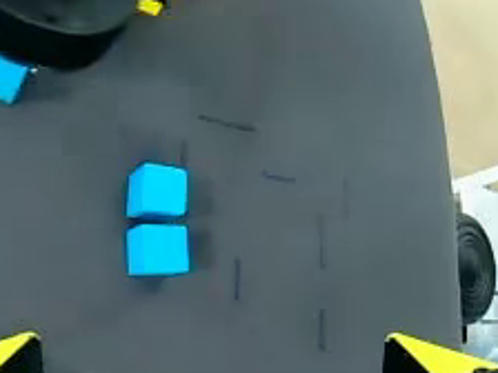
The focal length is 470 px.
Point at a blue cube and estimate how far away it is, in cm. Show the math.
Position in the image: (158, 249)
Endpoints: (127, 250), (187, 250)
Apparent span = 187 - 127 = 60 px
Actual span ≈ 3.8 cm
Depth = focal length * actual span / apparent span = 470 * 3.8 / 60 = 29.8 cm
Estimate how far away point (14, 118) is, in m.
0.289
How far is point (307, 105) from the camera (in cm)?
42.7
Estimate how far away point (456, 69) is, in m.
2.155
